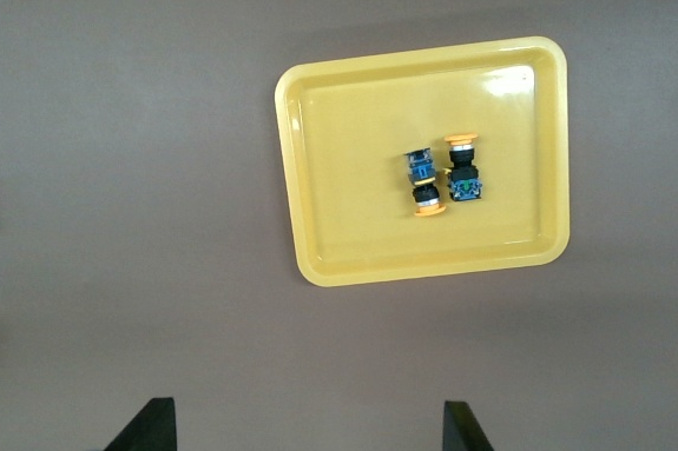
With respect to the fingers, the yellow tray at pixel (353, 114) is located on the right.
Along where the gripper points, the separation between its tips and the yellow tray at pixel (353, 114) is 0.413 m.
